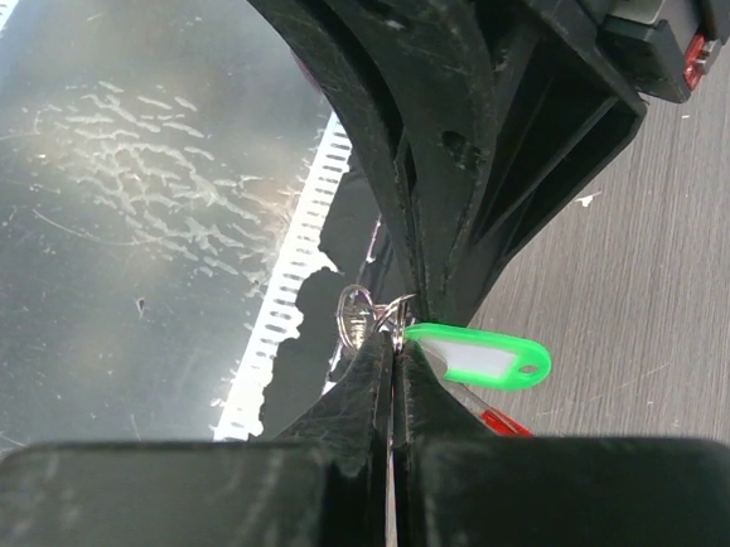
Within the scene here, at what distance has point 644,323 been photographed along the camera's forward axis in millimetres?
401

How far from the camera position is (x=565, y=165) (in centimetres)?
13.7

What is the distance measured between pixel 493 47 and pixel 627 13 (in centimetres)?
2.4

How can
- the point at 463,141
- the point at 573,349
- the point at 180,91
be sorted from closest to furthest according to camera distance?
1. the point at 463,141
2. the point at 573,349
3. the point at 180,91

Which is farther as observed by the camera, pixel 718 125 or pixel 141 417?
pixel 718 125

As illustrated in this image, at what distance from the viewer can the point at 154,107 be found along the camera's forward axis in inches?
19.72

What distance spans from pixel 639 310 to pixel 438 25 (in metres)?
0.400

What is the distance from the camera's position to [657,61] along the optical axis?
3.73 inches

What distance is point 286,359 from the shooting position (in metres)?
0.419

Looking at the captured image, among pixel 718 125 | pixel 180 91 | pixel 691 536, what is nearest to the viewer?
pixel 691 536

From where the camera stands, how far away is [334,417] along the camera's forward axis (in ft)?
0.296

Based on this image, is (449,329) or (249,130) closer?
(449,329)

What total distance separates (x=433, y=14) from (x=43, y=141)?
0.532 m

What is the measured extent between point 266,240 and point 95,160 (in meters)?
0.173

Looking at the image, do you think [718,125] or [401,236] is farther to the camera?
[718,125]

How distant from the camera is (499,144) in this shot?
0.378 feet

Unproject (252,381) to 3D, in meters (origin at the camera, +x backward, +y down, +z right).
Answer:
(-0.417, 0.082, -0.084)

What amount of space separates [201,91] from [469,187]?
1.501 feet

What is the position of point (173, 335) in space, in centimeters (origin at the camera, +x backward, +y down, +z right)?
(-43.4, 4.9, -14.8)

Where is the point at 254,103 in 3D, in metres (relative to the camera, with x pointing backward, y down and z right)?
(-0.492, -0.149, -0.097)

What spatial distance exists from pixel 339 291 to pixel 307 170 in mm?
111

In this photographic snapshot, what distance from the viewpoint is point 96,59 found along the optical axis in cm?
52.4

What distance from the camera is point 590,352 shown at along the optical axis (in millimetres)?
399
